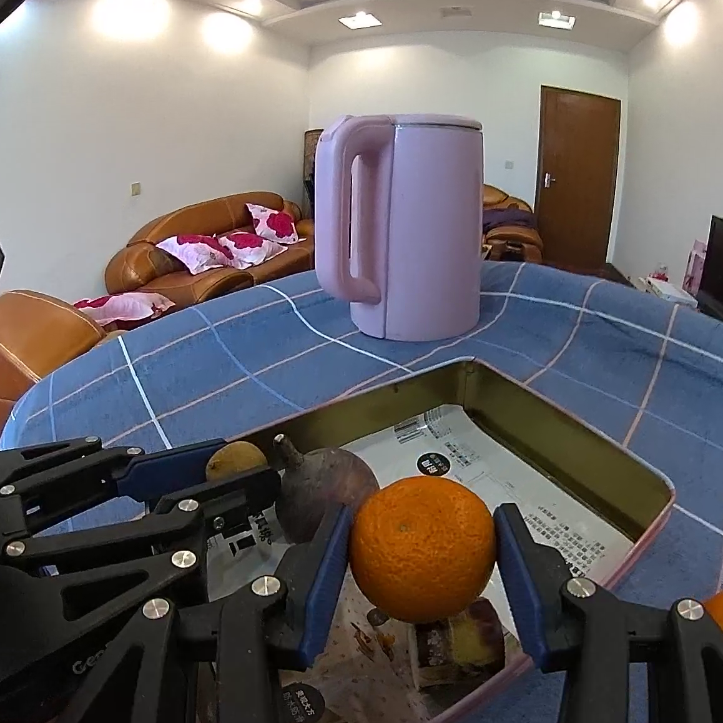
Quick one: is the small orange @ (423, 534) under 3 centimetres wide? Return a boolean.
False
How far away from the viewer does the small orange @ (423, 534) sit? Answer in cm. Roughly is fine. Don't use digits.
Ten centimetres.
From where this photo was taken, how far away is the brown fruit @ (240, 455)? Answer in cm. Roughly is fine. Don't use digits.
Fourteen centimetres.
